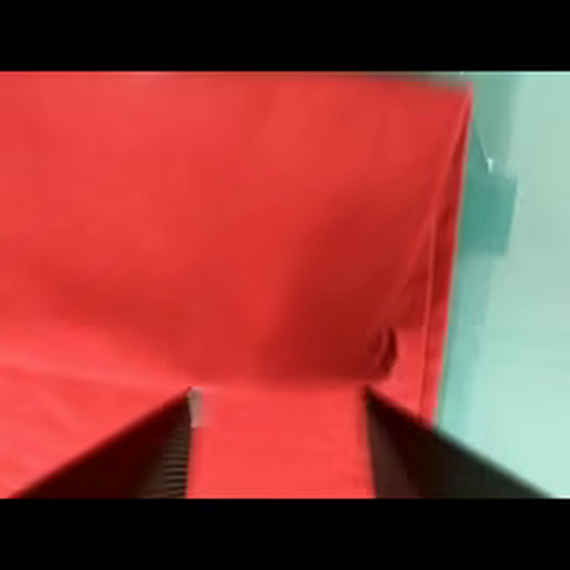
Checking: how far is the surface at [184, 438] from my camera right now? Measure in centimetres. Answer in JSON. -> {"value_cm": 14.5}
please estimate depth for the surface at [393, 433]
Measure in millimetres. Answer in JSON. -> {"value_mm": 144}
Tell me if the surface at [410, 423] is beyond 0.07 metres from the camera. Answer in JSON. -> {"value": true}
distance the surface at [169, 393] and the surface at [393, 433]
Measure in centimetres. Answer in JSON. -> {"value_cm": 10.9}
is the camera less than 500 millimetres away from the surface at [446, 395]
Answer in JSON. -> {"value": true}
